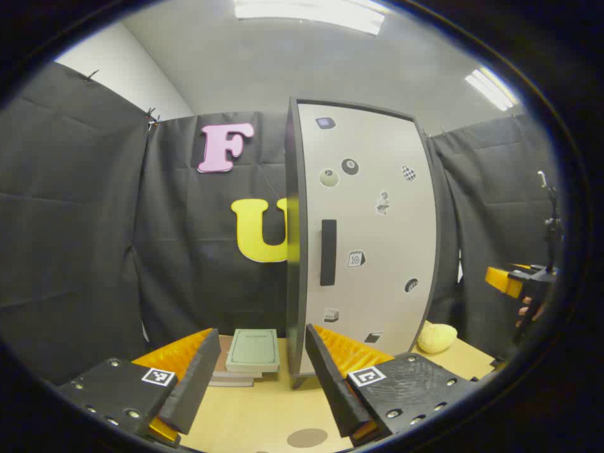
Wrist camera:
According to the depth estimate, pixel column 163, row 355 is 8 cm from the camera.
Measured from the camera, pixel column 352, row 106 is 49 cm away.
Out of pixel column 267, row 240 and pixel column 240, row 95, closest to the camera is pixel column 267, row 240.
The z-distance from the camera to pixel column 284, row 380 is 53 cm.
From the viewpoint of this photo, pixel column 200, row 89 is 196 cm away.
